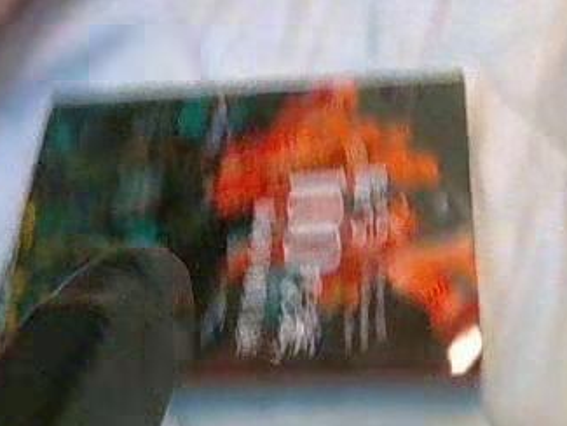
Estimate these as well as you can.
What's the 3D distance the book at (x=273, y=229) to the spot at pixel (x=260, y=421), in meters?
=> About 0.08 meters apart.
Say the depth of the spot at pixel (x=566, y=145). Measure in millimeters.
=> Approximately 289 millimeters.
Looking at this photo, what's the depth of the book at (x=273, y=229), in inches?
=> 11 inches from the camera.
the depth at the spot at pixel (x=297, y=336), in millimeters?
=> About 267 millimeters.
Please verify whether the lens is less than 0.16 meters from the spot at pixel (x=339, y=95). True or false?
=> false
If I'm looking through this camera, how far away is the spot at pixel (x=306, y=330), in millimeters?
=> The camera is 267 millimeters from the spot at pixel (x=306, y=330).
